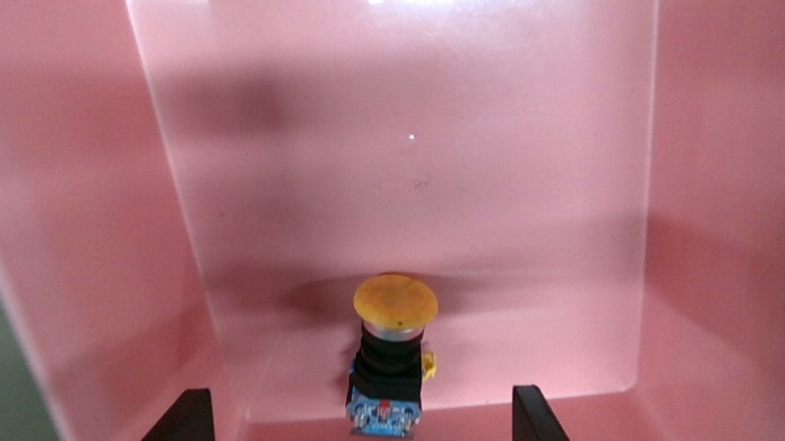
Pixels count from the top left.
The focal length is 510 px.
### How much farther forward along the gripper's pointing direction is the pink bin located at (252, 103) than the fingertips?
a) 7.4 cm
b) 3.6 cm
a

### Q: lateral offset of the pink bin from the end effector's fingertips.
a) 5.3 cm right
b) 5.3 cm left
b

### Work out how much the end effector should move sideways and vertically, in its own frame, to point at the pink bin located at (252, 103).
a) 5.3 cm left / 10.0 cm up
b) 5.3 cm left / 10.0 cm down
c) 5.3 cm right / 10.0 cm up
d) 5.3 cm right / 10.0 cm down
a

